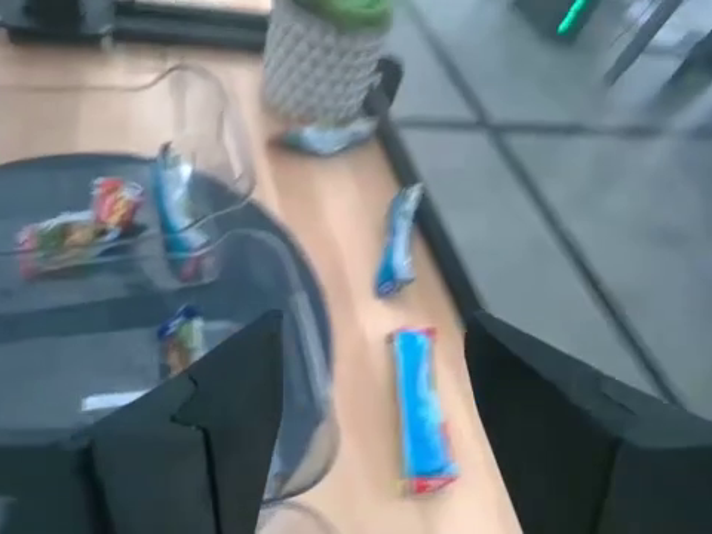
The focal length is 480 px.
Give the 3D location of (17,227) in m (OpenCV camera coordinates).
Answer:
(-0.284, -0.033, 0.385)

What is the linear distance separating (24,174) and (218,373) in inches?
17.93

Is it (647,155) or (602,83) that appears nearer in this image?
(647,155)

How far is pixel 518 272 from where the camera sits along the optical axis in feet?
6.014

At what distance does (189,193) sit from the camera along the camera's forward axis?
441 mm

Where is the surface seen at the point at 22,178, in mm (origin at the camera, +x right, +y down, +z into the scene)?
(-301, -80, 415)

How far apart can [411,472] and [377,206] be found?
0.280 metres

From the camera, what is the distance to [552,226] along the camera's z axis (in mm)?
2062

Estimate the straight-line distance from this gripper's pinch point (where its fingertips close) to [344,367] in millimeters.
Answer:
300

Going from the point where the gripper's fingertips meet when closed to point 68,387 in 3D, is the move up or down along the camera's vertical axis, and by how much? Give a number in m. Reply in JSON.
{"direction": "down", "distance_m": 0.067}

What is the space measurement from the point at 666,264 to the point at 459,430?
2156 mm

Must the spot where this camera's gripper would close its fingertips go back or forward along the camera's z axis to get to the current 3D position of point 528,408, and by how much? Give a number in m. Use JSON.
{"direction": "back", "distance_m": 0.031}

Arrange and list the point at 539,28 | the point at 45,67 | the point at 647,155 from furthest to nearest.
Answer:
the point at 539,28 > the point at 647,155 > the point at 45,67

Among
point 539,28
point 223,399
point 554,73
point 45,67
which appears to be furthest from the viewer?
point 539,28

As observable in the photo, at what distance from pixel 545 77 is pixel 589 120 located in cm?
39.9

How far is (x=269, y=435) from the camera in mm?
93

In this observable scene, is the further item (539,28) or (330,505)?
(539,28)

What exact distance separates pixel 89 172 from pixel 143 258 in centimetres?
11.4

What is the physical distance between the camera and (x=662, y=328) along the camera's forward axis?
1.901 meters

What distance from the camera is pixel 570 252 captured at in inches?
78.64

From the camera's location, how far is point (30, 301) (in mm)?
352

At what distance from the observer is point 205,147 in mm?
507

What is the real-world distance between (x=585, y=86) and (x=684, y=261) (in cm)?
132.8

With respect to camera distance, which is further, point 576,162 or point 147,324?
point 576,162

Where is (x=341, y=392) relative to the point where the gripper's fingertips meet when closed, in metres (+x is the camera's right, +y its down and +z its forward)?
(-0.016, 0.083, 0.278)

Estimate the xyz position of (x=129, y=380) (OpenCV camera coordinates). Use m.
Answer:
(-0.165, 0.083, 0.340)

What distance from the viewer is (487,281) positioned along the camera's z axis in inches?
69.24
